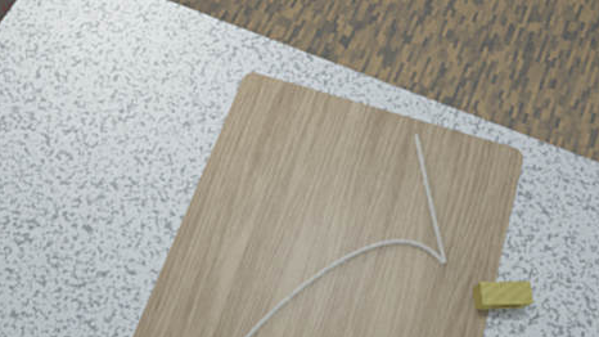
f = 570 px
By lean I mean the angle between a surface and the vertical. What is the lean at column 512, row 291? about 90°
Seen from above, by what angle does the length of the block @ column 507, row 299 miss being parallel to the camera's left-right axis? about 1°
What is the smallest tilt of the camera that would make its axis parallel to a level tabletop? about 65°
